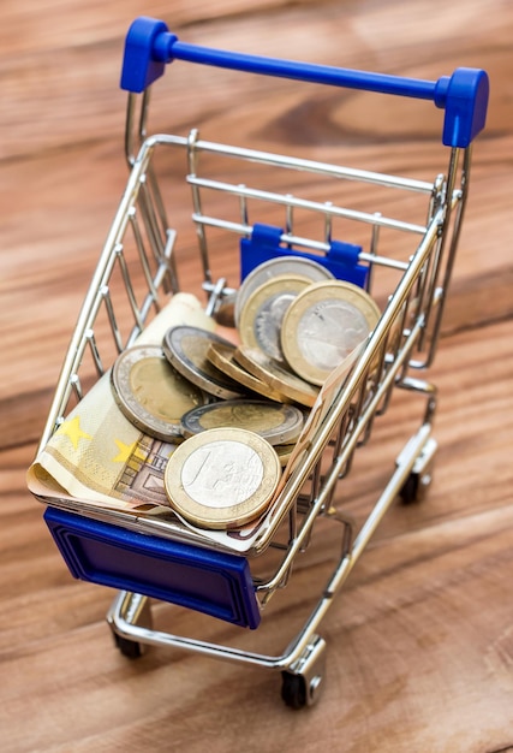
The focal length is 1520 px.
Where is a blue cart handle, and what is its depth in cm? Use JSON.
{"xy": [442, 92], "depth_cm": 32.8}
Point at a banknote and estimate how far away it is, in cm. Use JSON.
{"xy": [112, 440], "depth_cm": 32.7}
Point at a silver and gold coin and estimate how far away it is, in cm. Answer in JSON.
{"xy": [248, 419], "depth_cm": 32.9}
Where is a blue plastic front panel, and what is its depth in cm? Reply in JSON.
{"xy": [155, 568], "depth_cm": 31.7}
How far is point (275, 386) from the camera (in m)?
0.326
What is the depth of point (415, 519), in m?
0.394
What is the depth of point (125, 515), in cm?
30.3
